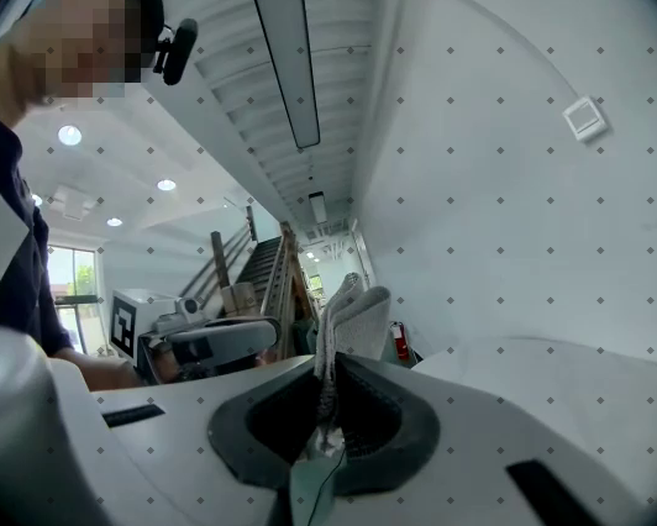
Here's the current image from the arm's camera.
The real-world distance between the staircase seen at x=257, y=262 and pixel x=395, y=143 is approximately 11.8 feet.
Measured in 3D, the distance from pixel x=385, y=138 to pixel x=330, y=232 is 11.1 feet.
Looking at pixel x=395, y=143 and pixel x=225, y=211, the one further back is pixel x=225, y=211.
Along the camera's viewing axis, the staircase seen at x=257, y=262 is 13.0 feet out.
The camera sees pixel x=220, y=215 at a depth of 11.7 feet.
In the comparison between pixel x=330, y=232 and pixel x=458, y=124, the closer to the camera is pixel x=458, y=124.
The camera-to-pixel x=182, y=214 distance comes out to 7.9 feet.
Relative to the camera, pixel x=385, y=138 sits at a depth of 3.9 feet.
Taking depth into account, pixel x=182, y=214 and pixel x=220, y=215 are 3.9 feet apart.
